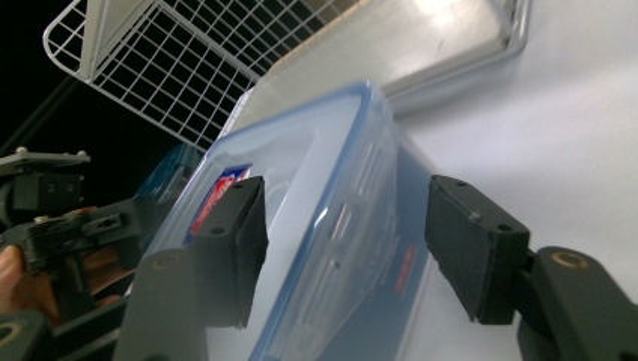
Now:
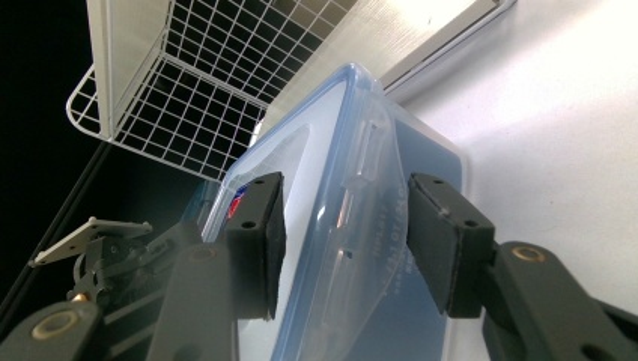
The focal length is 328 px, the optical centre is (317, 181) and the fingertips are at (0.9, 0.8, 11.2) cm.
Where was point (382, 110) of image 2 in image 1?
[390, 136]
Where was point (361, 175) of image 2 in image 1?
[362, 194]
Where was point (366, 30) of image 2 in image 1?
[375, 33]
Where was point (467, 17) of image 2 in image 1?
[475, 52]
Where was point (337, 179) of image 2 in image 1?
[339, 194]
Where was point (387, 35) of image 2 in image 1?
[396, 46]
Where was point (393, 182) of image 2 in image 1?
[387, 203]
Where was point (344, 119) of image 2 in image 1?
[353, 137]
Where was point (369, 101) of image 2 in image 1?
[379, 125]
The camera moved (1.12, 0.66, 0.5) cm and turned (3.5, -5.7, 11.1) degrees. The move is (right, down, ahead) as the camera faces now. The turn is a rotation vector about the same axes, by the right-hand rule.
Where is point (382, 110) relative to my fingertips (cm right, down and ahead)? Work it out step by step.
Same point in image 1: (390, 136)
Lens distortion: small
Without the rotation = (390, 136) rotated by (-3.5, 5.7, -11.1) degrees = (416, 139)
Parallax in x = 416 - 382 = 34 px
Pixels from centre = 416 - 317 = 99 px
Depth = (focal length * move right - pixels from centre * move ahead) / parallax = (328 * 1.12 - 99 * 0.5) / 34 = (367.36 - 49.5) / 34 = 317.86 / 34 = 9.3 cm
Right of the camera = (x - centre x) * depth / focal length = (382 - 317) * 9.3 / 328 = 1.8 cm
Down from the camera = (y - centre y) * depth / focal length = (110 - 181) * 9.3 / 328 = -2.0 cm
From the fingertips = (right, down, depth) - fingertips = (1.8, -2.0, 9.3) - (0.9, 0.8, 11.2) = (0.9, -2.8, -1.9) cm
Between the fingers? no
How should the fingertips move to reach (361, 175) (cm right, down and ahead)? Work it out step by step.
Same point in image 1: (362, 194)
Lens distortion: small
Without the rotation = (362, 194) rotated by (-3.5, 5.7, -11.1) degrees = (400, 202)
Parallax in x = 400 - 361 = 39 px
Pixels from centre = 400 - 317 = 83 px
Depth = (focal length * move right - pixels from centre * move ahead) / parallax = (328 * 1.12 - 83 * 0.5) / 39 = (367.36 - 41.5) / 39 = 325.86 / 39 = 8.4 cm
Right of the camera = (x - centre x) * depth / focal length = (361 - 317) * 8.4 / 328 = 1.1 cm
Down from the camera = (y - centre y) * depth / focal length = (175 - 181) * 8.4 / 328 = -0.2 cm
From the fingertips = (right, down, depth) - fingertips = (1.1, -0.2, 8.4) - (0.9, 0.8, 11.2) = (0.2, -1.0, -2.8) cm
Between the fingers? maybe
